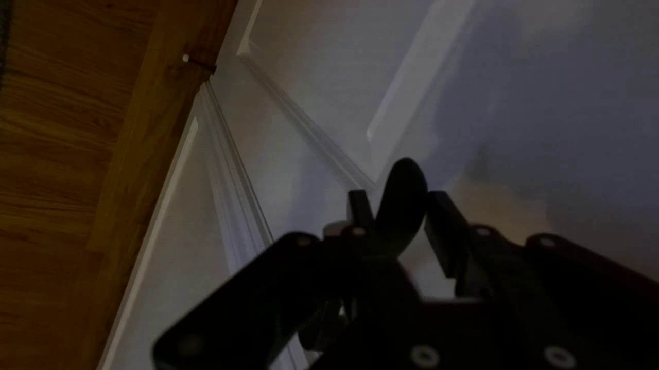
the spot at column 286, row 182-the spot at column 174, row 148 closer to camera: the spot at column 286, row 182
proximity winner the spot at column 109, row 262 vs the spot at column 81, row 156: the spot at column 81, row 156
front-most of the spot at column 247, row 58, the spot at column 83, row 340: the spot at column 247, row 58
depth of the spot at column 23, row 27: 80 centimeters
